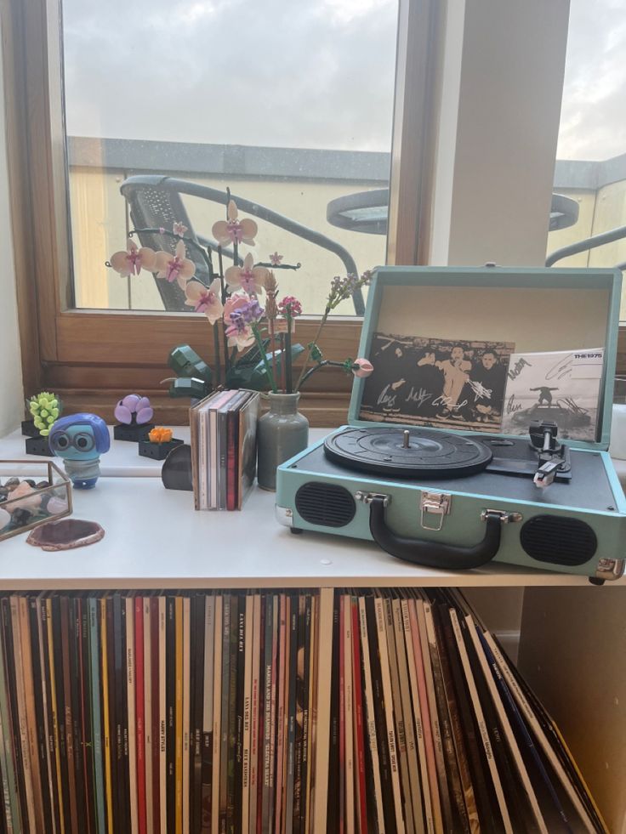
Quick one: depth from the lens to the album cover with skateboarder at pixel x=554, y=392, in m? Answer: 0.926m
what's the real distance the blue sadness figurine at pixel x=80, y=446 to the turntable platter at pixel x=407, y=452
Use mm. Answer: 384mm
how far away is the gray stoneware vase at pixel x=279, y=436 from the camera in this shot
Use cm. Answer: 87.2cm
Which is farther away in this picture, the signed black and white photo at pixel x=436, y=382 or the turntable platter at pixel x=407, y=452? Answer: the signed black and white photo
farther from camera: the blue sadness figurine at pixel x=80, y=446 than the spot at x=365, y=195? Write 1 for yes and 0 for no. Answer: 0
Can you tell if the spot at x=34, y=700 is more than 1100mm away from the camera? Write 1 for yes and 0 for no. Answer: 0
